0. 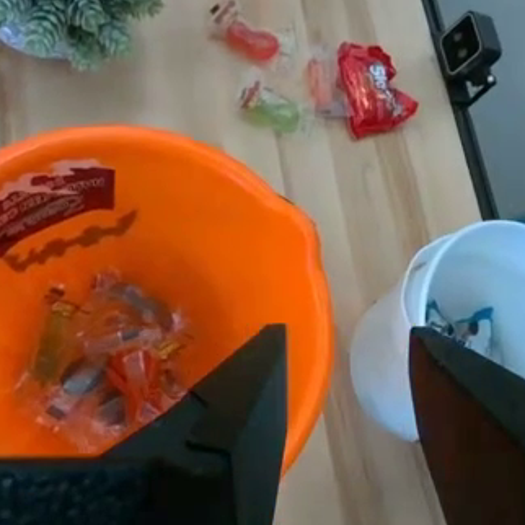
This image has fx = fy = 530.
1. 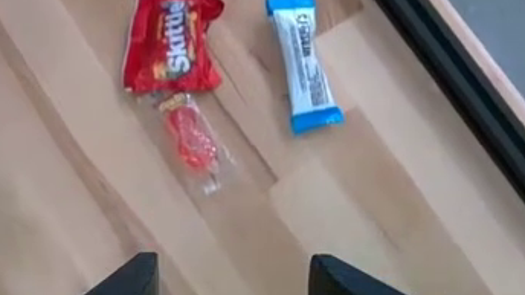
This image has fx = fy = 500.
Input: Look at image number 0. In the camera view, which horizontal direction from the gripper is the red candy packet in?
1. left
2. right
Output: 2
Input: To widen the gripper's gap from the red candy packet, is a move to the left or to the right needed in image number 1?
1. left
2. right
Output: 2
